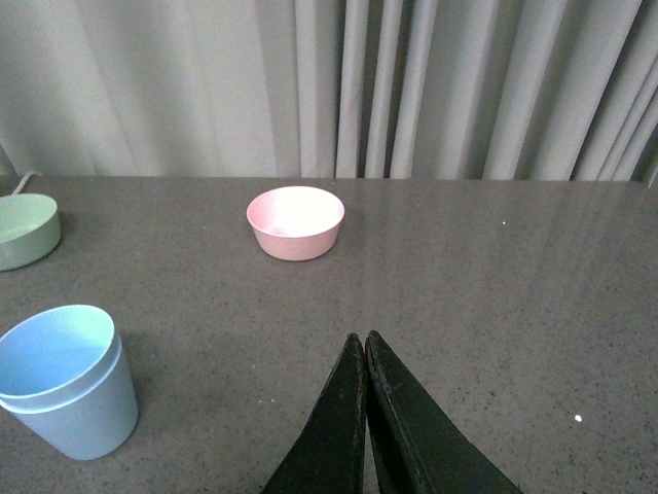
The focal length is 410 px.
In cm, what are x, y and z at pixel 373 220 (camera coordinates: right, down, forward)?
(6.3, -4.4, 57.9)

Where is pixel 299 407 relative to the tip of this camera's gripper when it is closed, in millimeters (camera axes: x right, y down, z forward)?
(-32, 104, 234)

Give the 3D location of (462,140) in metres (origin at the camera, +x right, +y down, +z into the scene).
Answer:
(0.211, -0.177, 0.649)

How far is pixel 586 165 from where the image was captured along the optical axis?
2.157 feet

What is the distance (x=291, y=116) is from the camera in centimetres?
63.0

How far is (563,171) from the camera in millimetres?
666

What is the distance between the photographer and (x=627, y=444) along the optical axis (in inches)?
12.16

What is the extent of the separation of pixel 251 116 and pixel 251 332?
1.228 ft

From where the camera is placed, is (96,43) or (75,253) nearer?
(75,253)

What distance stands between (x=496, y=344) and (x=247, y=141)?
1.574ft

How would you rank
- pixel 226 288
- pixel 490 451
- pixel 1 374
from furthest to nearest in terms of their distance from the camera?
1. pixel 226 288
2. pixel 490 451
3. pixel 1 374

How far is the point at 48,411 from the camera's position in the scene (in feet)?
0.81

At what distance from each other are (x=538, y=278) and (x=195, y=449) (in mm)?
400

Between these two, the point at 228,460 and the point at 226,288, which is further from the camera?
the point at 226,288

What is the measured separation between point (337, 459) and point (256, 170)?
0.67m

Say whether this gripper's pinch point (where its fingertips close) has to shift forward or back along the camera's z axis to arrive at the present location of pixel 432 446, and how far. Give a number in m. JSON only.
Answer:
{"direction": "back", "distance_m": 0.037}

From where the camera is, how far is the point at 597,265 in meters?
0.49

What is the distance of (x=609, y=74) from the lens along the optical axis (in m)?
0.56

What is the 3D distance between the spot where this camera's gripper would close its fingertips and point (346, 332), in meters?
0.31

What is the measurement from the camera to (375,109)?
605mm

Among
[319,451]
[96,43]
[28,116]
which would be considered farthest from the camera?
[28,116]

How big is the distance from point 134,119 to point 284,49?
10.50 inches

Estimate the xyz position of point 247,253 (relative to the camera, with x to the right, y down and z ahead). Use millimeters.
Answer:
(-102, 2, 512)

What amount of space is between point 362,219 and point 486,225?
173 millimetres

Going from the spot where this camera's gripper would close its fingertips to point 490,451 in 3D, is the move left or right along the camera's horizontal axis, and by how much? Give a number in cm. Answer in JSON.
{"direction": "right", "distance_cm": 11.3}

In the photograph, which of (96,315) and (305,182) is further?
(305,182)

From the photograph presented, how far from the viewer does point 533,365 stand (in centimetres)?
37.0
